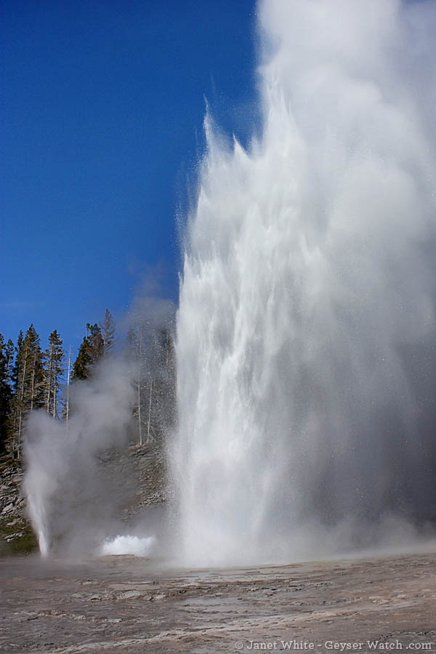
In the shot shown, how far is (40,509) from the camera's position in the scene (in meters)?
31.5

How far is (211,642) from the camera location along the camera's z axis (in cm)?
684

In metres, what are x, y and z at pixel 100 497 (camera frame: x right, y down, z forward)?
(-6.85, 9.95, 33.25)

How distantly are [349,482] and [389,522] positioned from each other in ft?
6.81

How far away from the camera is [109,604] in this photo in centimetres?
1014

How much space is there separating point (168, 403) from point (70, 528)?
1690 cm

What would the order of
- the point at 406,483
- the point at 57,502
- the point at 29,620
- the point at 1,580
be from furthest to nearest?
the point at 57,502 → the point at 406,483 → the point at 1,580 → the point at 29,620

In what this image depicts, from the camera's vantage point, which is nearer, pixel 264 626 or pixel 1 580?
pixel 264 626

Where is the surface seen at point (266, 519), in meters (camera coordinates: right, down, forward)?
(1.43, 5.70, 16.88)

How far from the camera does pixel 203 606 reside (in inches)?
367

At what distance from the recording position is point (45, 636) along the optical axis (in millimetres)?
7695

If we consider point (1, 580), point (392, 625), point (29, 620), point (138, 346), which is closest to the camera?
point (392, 625)

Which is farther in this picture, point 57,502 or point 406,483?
point 57,502

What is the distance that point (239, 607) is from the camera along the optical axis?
29.7 feet

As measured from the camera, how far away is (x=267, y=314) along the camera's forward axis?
63.8 feet

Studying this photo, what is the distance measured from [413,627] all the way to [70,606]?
6069 mm

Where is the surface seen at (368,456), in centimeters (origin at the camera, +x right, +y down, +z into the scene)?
(605, 523, 2295)

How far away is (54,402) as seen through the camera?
48250 millimetres

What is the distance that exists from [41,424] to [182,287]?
20623 millimetres

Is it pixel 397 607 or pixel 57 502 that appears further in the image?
pixel 57 502

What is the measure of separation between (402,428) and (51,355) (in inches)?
1325

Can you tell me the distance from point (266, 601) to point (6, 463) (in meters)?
36.8

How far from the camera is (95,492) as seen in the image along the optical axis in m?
33.8
